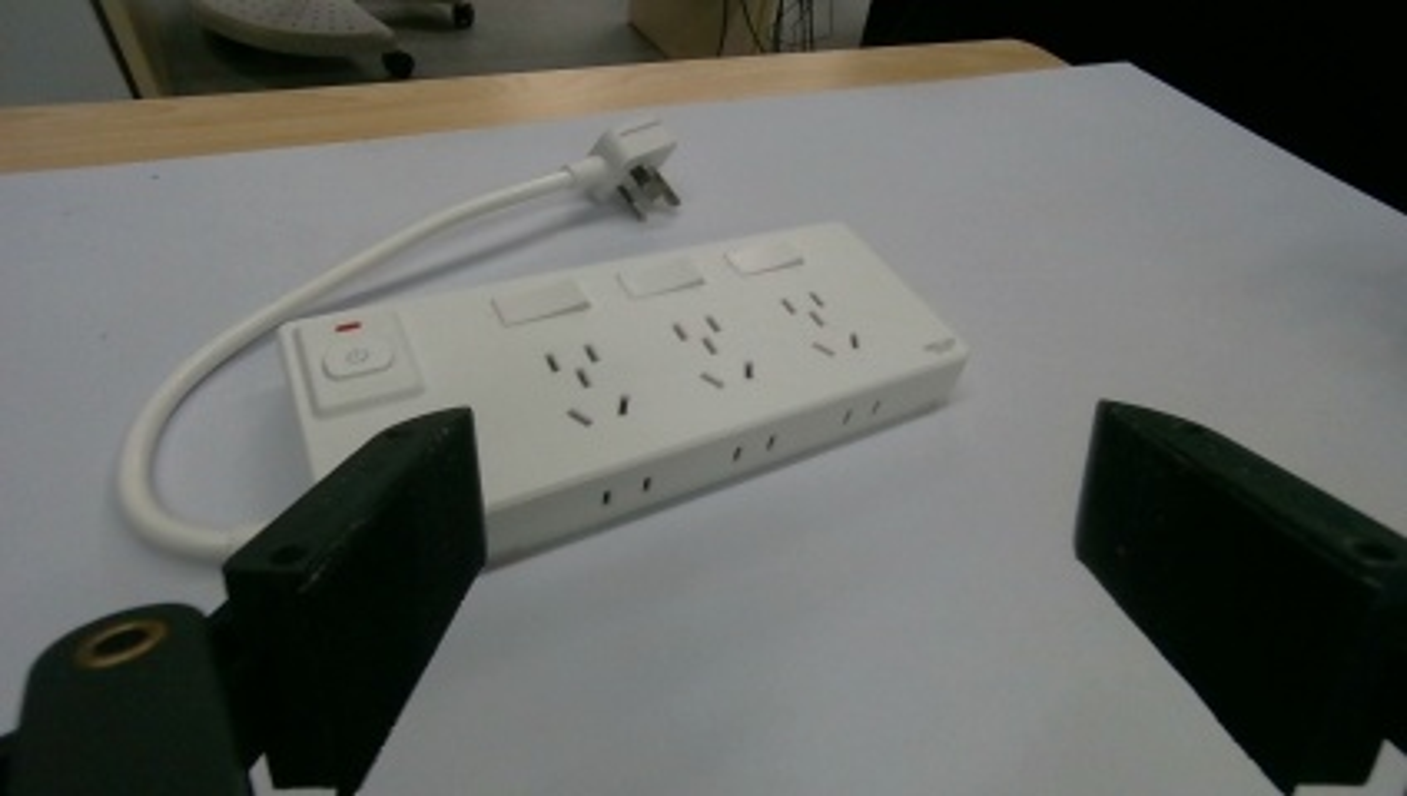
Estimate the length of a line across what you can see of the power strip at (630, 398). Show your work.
Real span ≈ 21.1 cm
Edges: (311, 457), (957, 339)
Apparent span = √((957 - 311)² + (457 - 339)²) = 657 px
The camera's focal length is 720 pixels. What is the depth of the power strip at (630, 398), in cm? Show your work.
Distance from the camera = focal length · real span / apparent span = 720 · 21.1 / 657 = 23.1 cm
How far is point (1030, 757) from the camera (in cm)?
18.7
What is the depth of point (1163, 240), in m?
0.395
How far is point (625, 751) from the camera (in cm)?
17.2
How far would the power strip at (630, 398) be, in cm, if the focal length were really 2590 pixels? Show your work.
Distance from the camera = focal length · real span / apparent span = 2590 · 21.1 / 657 = 83.2 cm
